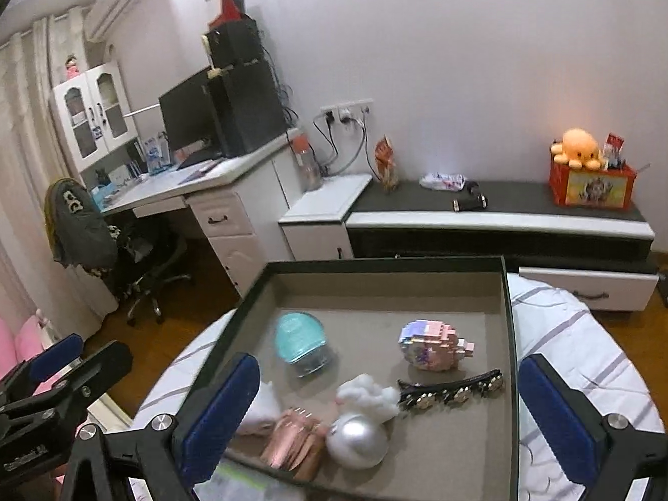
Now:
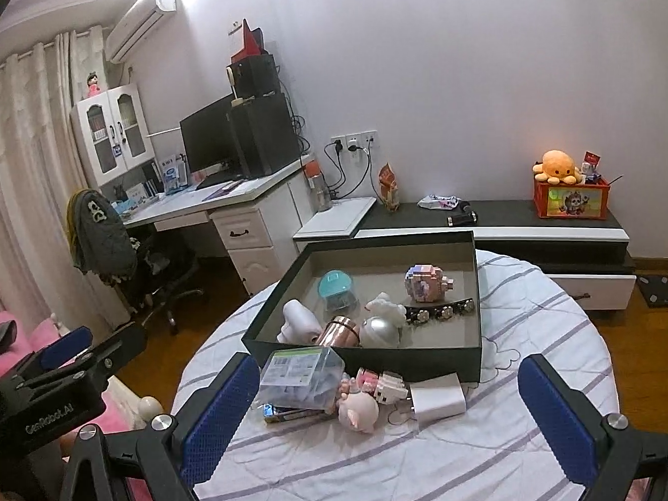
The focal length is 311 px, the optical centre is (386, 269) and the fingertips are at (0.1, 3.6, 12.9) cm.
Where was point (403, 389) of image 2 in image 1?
out of view
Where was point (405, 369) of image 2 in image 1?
out of view
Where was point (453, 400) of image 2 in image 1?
out of view
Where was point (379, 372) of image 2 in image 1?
out of view
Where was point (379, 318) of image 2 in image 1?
[357, 419]
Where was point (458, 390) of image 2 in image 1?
out of view
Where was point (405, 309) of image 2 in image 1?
[398, 392]
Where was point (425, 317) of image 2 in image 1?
[429, 403]
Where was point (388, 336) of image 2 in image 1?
[370, 448]
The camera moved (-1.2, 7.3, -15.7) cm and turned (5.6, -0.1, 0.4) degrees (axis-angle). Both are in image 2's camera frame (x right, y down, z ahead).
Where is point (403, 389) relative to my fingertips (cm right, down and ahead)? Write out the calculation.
Same point in image 1: out of view, so can't triangulate
Depth by eye ≈ 28.6 cm
Right of the camera ≈ 1.6 cm
Down from the camera ≈ 11.7 cm
Offset = (right, down, depth) - fingertips = (1.6, 11.7, 28.6) - (0.1, 3.6, 12.9) = (1.5, 8.1, 15.7) cm
If I closed now, would that point be between the fingertips? no
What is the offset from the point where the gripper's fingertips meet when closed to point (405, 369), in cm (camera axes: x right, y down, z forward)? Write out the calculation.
Same point in image 1: out of view, so can't triangulate
Depth by eye ≈ 30.6 cm
Right of the camera ≈ 2.0 cm
Down from the camera ≈ 10.3 cm
Offset = (right, down, depth) - fingertips = (2.0, 10.3, 30.6) - (0.1, 3.6, 12.9) = (1.9, 6.7, 17.7) cm
If I closed now, would that point be between the fingertips? no
